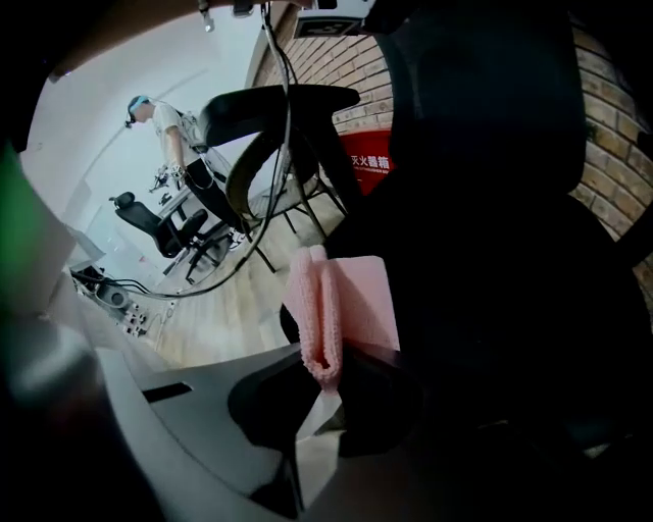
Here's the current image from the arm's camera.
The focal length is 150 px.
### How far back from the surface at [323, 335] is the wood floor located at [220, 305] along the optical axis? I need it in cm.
74.2 cm

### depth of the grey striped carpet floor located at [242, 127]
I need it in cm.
There isn't a grey striped carpet floor in this view.

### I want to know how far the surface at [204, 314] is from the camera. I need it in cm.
83.7 cm

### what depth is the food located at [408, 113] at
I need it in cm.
I'd need a view that shows the food, and this one doesn't.

